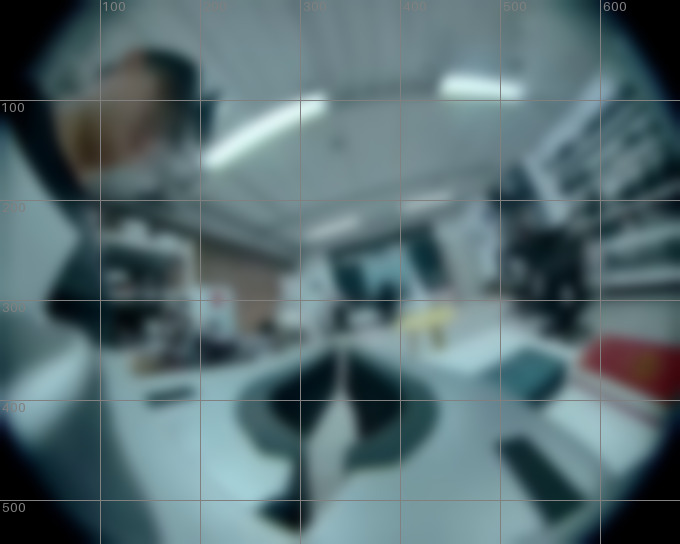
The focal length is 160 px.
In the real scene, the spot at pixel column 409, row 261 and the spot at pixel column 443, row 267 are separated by 3.4 feet, point to point.
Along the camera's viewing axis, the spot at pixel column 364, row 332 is 12.8 feet out.
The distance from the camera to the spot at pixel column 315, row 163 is 6.6 feet.
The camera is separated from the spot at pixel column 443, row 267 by 14.1 feet.
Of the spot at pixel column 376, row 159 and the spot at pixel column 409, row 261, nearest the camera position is the spot at pixel column 376, row 159.
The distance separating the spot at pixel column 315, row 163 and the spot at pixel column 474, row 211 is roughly 16.1 feet.
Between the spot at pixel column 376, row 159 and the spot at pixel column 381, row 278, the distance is 10.4 feet.
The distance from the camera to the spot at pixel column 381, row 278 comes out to 15.0 feet.
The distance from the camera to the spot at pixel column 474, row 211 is 13.1 feet.
